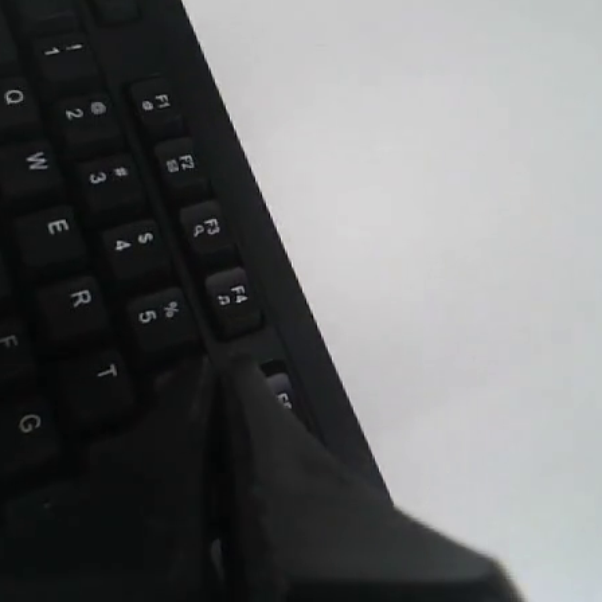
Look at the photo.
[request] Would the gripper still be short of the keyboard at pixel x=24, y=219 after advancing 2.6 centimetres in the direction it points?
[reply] yes
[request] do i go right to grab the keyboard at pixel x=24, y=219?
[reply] no
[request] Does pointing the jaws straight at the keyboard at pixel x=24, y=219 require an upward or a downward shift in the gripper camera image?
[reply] up
